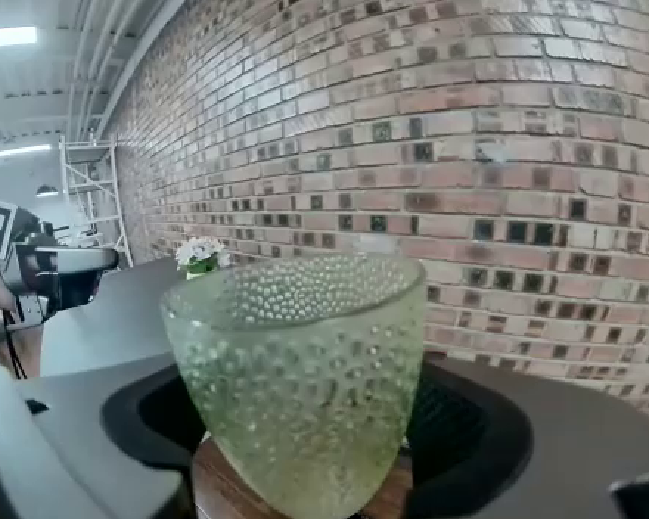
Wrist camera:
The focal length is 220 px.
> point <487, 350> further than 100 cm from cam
No.
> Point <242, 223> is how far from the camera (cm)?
Roughly 87.7 cm.
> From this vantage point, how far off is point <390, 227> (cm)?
Roughly 58.0 cm.
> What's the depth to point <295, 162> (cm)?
Roughly 66.4 cm.
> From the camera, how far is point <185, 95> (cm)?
Roughly 85.6 cm.
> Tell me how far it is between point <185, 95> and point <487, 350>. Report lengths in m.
Roughly 1.652 m.
